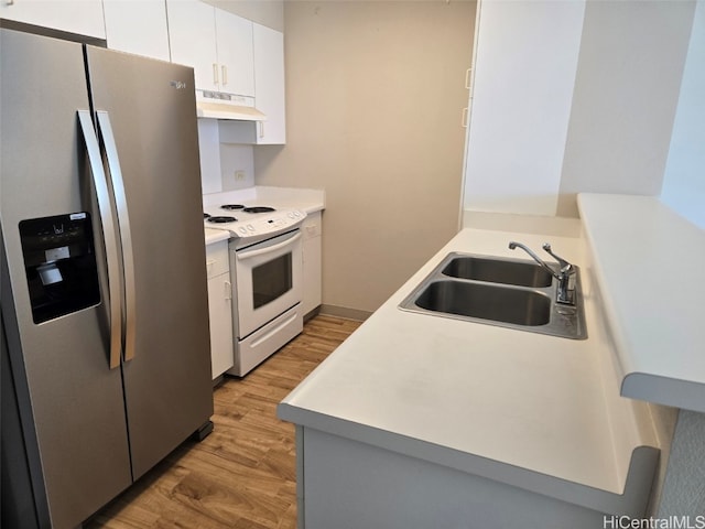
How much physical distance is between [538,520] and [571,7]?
2200 millimetres

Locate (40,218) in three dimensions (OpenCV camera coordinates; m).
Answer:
(-0.93, -0.14, 1.40)

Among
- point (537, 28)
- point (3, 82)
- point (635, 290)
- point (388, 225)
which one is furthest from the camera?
point (388, 225)

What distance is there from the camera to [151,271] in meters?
1.81

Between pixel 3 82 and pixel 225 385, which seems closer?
pixel 3 82

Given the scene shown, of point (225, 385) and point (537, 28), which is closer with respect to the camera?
point (537, 28)

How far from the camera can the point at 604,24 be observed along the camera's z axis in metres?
2.10

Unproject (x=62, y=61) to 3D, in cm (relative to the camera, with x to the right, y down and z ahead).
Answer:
(-87, -61, 140)

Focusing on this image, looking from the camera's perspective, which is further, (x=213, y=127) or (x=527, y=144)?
(x=213, y=127)

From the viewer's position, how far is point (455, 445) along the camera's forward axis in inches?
31.7

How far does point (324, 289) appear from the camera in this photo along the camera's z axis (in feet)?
12.8

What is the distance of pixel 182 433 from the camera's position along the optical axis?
2.11 meters

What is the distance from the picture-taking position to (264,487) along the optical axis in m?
1.99

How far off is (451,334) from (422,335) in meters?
0.08

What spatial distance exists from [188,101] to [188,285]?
2.51ft

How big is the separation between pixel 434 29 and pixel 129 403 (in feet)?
9.30

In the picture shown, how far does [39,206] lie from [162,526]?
1.24 m

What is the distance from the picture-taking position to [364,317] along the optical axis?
3.84 metres

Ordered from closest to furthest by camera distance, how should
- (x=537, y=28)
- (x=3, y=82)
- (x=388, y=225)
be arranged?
(x=3, y=82) → (x=537, y=28) → (x=388, y=225)

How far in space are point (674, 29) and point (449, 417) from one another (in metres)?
2.08

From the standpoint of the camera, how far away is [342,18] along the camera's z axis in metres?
3.32

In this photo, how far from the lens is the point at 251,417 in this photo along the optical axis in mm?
2484

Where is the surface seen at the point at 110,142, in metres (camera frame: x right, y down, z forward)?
(-0.80, -0.40, 1.56)
